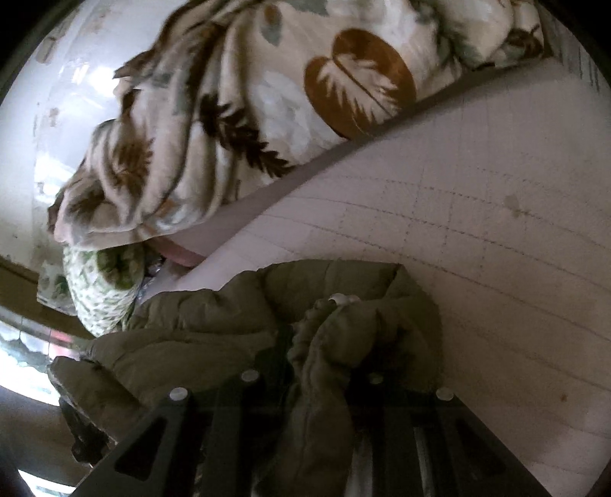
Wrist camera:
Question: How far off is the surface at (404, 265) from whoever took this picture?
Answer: 18.1 cm

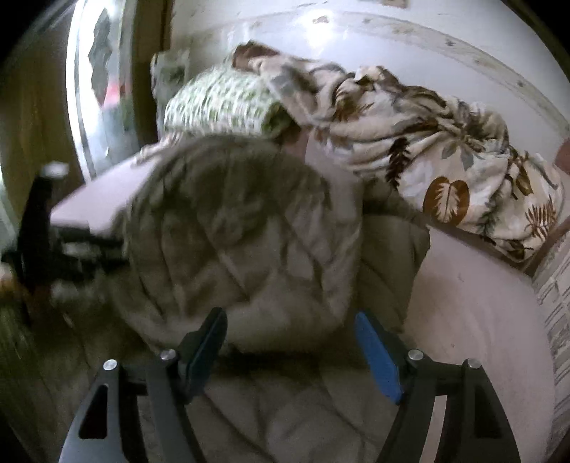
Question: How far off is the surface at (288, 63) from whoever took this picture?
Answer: 43.8 cm

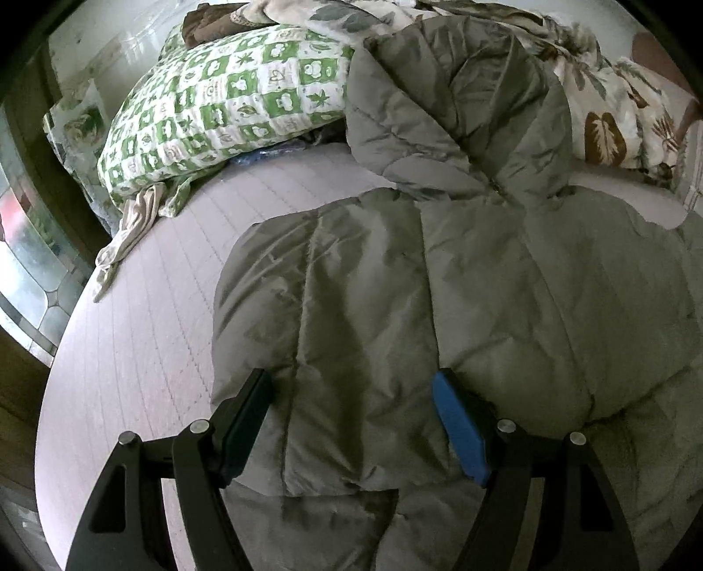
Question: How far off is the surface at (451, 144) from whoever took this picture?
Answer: 22.4 cm

